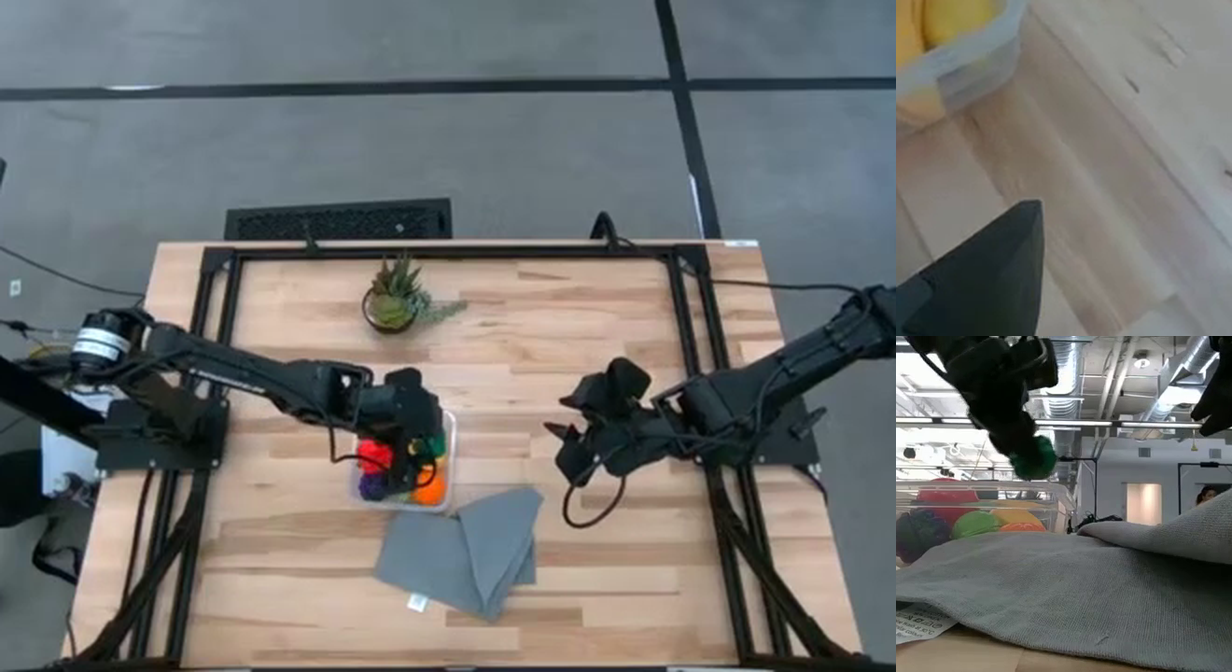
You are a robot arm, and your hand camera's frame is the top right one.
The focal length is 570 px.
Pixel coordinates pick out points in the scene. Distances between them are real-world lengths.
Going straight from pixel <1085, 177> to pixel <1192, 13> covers 12 cm.
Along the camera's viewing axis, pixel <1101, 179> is 29 cm out.
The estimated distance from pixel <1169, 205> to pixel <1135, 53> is 10 cm.
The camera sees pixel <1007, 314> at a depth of 8 cm.
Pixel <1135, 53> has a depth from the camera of 32 cm.
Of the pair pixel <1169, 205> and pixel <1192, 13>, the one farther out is pixel <1192, 13>.
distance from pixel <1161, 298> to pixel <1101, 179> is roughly 7 cm
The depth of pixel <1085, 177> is 30 cm.
